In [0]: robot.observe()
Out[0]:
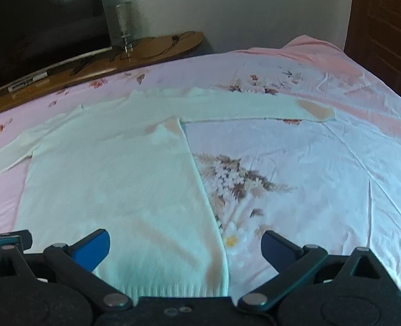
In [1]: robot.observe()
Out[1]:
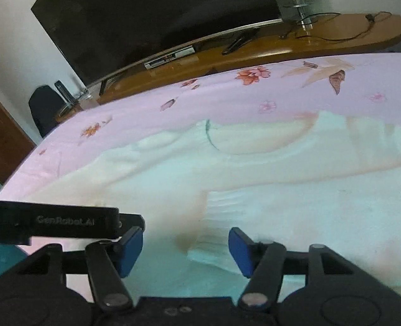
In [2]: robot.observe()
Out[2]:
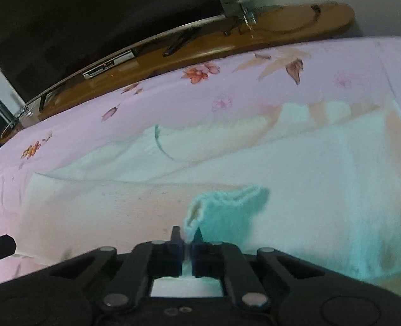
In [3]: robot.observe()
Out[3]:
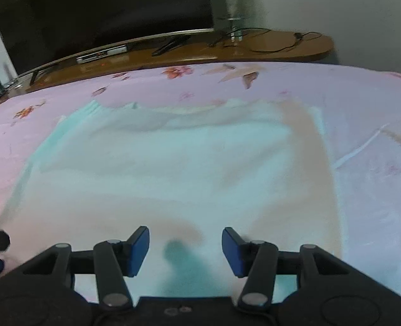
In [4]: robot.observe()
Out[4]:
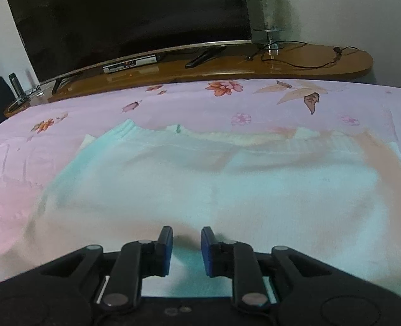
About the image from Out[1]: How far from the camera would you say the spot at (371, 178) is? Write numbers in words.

Sixteen centimetres.

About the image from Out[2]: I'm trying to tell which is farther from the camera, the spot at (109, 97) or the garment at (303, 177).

The spot at (109, 97).

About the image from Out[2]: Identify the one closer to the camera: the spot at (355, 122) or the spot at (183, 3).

The spot at (355, 122).

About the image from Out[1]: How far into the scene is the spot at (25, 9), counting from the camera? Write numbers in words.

One hundred eighteen centimetres.

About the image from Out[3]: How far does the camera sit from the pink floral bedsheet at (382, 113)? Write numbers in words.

Twenty-eight centimetres.

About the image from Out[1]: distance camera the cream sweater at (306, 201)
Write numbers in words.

Eighteen centimetres.

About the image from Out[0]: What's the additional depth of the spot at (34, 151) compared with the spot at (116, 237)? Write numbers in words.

Fifteen centimetres.

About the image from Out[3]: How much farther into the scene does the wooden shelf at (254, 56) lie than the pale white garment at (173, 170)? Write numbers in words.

Forty-five centimetres.

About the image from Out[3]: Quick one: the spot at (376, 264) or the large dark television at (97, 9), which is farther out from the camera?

The large dark television at (97, 9).

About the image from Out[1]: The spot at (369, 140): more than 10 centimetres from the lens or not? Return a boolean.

True

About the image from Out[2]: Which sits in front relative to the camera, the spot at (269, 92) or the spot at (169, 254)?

The spot at (169, 254).

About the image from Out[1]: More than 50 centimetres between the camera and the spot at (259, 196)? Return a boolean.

False

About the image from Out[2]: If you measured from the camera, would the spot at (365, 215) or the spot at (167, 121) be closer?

The spot at (365, 215).

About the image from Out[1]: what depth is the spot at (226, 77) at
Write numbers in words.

Forty-two centimetres.

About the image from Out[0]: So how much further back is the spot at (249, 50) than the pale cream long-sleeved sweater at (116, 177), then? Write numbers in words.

Forty centimetres.

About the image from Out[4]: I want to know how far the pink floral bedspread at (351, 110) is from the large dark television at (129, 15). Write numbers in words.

Eighty-five centimetres.

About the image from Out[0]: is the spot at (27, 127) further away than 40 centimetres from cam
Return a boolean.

True

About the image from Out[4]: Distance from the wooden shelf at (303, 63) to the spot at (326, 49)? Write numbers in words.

Twenty-four centimetres.

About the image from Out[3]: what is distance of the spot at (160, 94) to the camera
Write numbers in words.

Thirty-nine centimetres.

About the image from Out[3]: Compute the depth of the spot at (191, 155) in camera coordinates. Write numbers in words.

Twenty-six centimetres.

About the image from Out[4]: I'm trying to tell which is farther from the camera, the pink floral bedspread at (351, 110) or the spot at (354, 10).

The spot at (354, 10).

